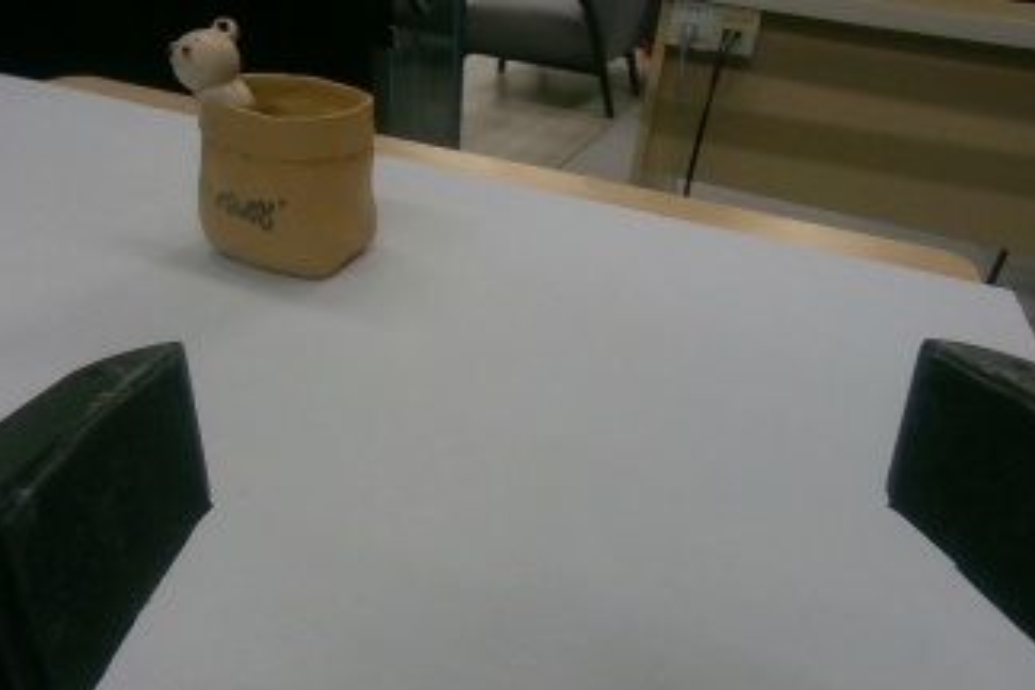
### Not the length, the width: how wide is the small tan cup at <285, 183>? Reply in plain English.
7.6 centimetres, roughly.

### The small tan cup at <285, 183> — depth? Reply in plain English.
Looks like 30.7 centimetres.

